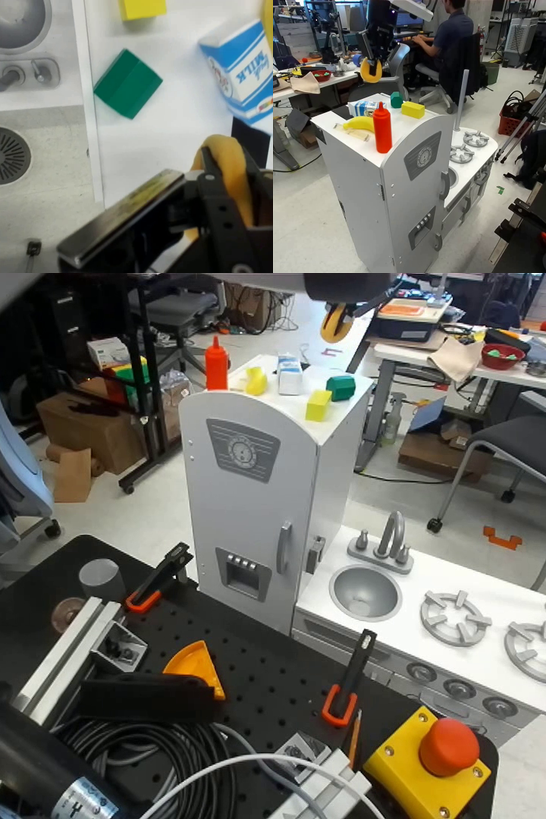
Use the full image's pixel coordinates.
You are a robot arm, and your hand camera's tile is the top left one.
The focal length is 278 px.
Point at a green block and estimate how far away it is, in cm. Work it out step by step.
Position in the image: (128, 84)
Edges: (109, 107), (144, 63)
Apparent size = √((144 − 109)² + (107 − 63)²) = 56 px
Actual size ≈ 4.0 cm
Depth = focal length × actual size / apparent size = 278 × 4.0 / 56 = 19.9 cm
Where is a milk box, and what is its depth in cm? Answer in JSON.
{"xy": [249, 74], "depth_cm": 22.1}
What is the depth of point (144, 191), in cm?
11.2
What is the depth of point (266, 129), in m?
0.247
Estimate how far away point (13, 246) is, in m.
1.089
